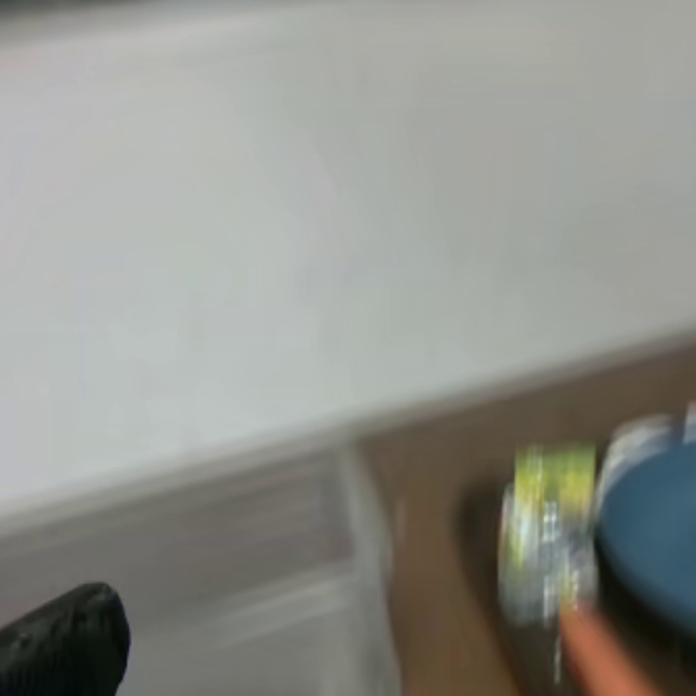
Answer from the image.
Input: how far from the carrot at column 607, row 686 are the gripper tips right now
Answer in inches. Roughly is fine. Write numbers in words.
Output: nine inches
